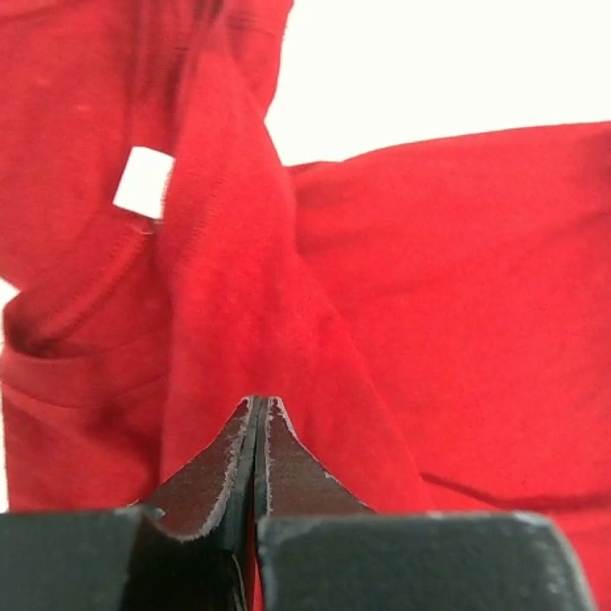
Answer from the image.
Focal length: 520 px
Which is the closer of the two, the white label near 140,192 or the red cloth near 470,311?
The white label.

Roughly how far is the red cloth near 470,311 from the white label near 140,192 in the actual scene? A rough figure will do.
About 17 centimetres.

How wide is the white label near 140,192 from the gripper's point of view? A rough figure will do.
About 2 centimetres.

